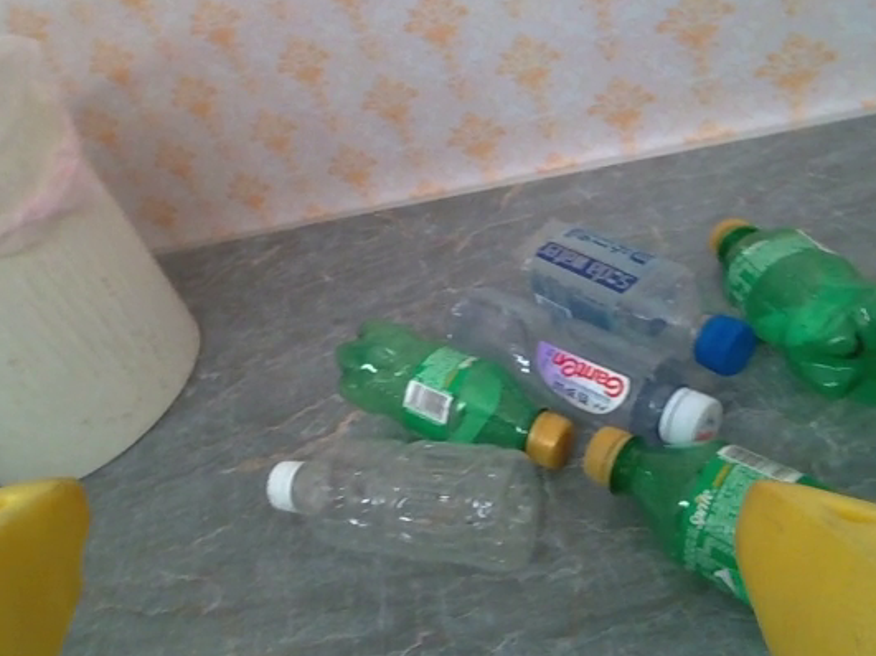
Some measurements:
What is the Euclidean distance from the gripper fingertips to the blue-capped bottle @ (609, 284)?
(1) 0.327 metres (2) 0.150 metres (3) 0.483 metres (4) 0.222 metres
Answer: (1) 0.327 metres
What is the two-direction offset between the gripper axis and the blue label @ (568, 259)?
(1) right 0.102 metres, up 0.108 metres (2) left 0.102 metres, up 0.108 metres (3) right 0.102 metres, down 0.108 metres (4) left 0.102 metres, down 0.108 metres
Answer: (3) right 0.102 metres, down 0.108 metres
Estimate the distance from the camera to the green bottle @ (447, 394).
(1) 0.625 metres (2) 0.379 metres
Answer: (2) 0.379 metres
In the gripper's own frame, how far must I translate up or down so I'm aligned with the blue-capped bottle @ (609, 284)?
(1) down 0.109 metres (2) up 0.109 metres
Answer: (1) down 0.109 metres
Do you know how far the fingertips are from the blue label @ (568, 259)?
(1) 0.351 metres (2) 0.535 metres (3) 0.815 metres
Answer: (1) 0.351 metres
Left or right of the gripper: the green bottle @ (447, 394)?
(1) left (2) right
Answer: (2) right
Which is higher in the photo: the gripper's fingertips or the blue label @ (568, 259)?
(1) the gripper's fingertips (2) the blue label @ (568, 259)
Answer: (2) the blue label @ (568, 259)
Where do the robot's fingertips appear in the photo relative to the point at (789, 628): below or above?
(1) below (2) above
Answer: (2) above
